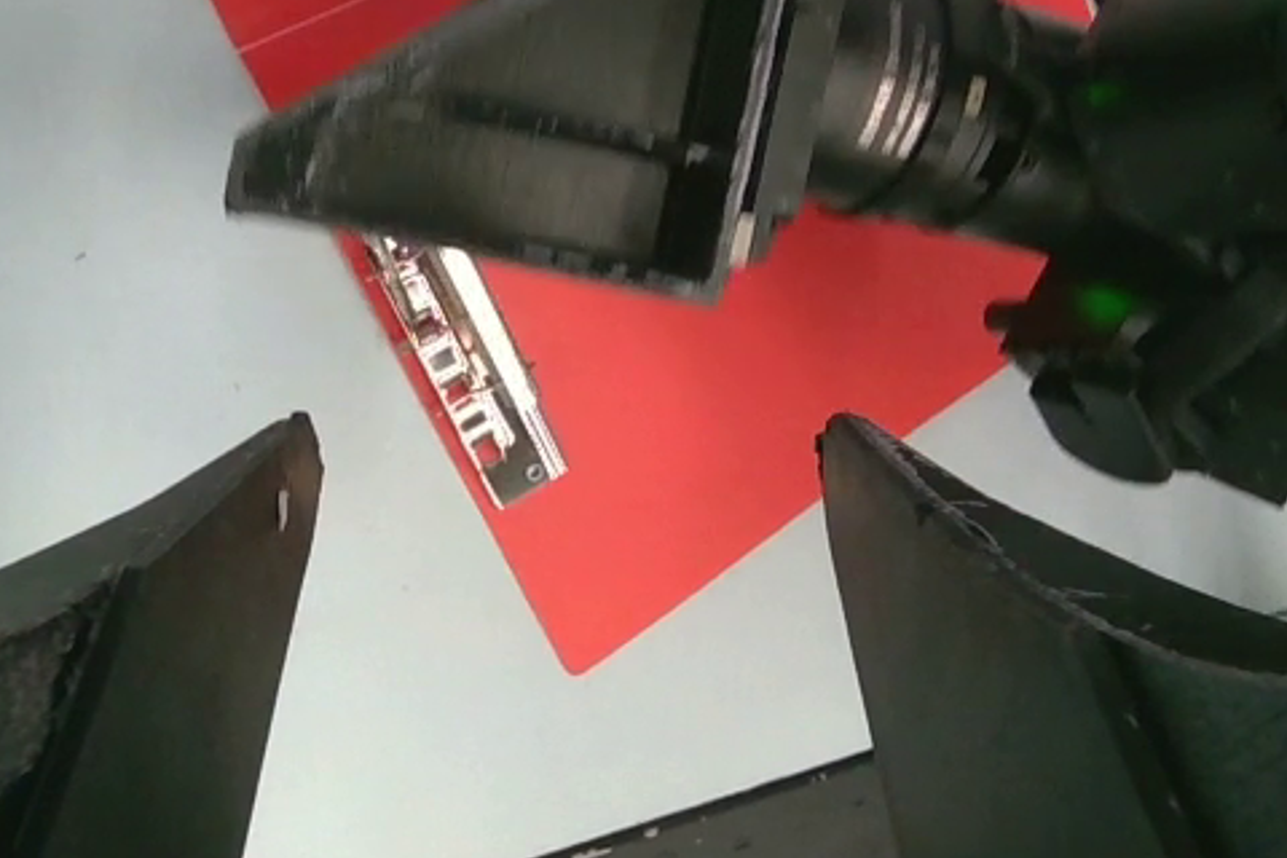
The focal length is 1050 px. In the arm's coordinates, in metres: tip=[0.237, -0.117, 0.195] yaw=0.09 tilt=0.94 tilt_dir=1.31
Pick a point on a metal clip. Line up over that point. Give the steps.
Metal clip: at (441, 298)
Where the gripper would land: (307, 343)
Gap right in the image: about 0.041 m
Gap up in the image: about 0.013 m
Image right, in the arm's axes = (cos(yaw), sin(yaw)) = (cos(0.09), sin(0.09)) = (0.996, 0.090)
Image up, in the arm's axes = (-sin(yaw), cos(yaw)) = (-0.090, 0.996)
Move = gap right * image right + gap up * image up = 0.041 * (0.996, 0.090) + 0.013 * (-0.090, 0.996) = (0.040, 0.017) m
Target = tip + move = (0.237, -0.117) + (0.040, 0.017) = (0.277, -0.100) m
Distance to move = sqrt(0.040^2 + 0.017^2) = 0.043 m
Already lined up (within 0.02 m)? 0.043 >= 0.02, so no
